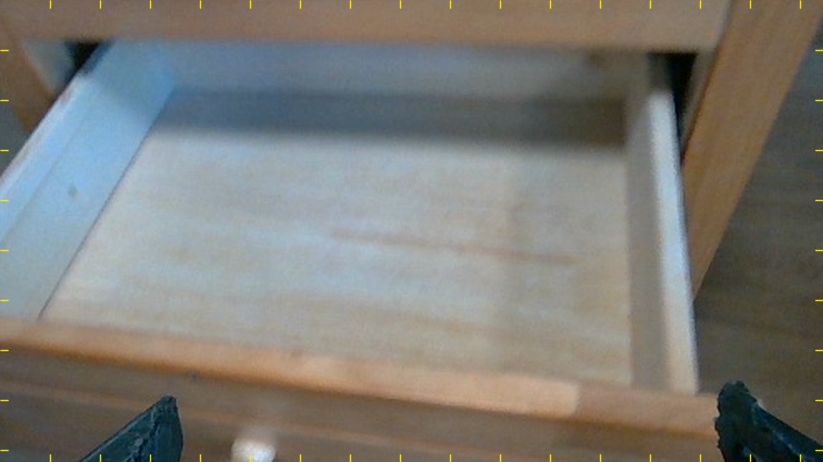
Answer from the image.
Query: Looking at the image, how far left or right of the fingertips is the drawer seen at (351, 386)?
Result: left by 2.0 cm
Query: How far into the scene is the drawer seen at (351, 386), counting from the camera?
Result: about 22.4 cm
